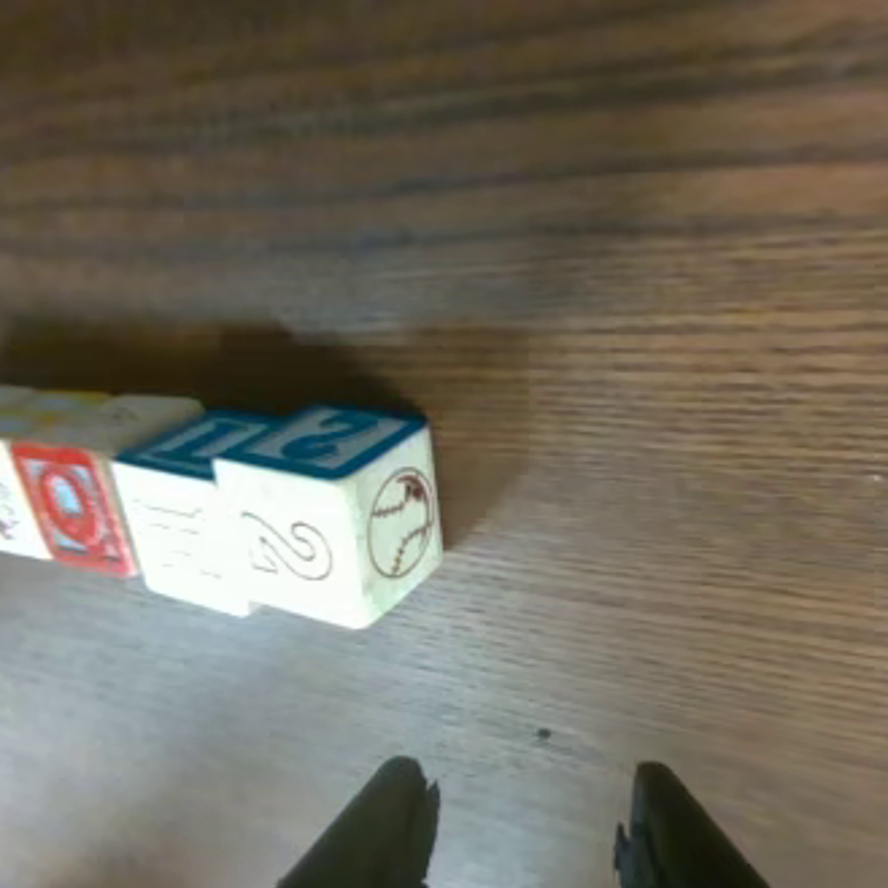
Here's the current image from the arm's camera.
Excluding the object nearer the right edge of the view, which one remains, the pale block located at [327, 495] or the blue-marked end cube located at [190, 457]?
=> The blue-marked end cube.
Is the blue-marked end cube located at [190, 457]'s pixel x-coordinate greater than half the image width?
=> No.
